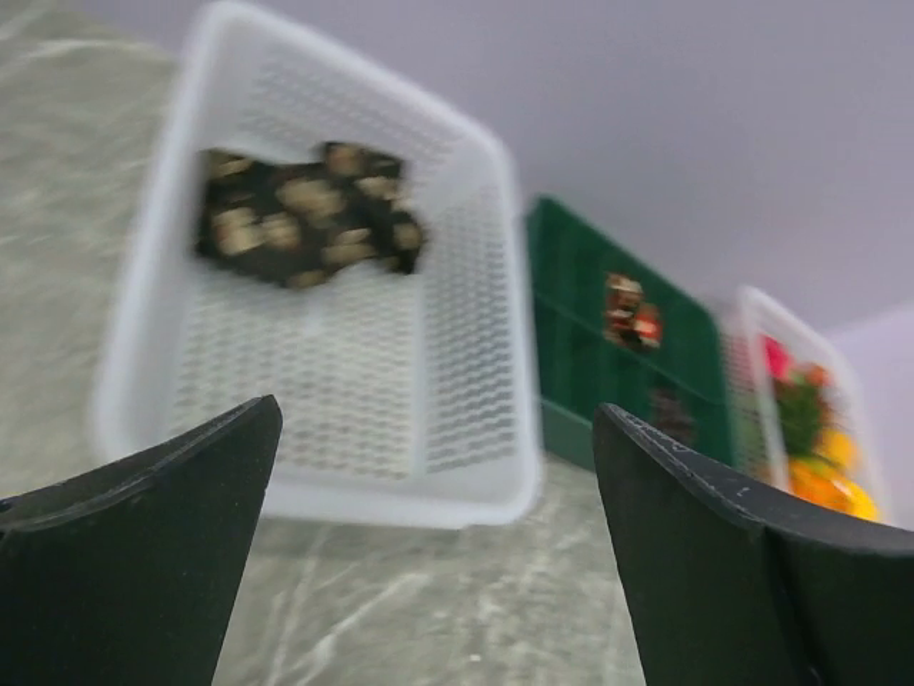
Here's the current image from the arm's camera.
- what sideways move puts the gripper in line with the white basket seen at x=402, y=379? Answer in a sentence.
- That's 41 millimeters left.
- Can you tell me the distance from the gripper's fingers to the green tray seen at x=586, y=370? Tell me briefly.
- 433 millimeters in a straight line.
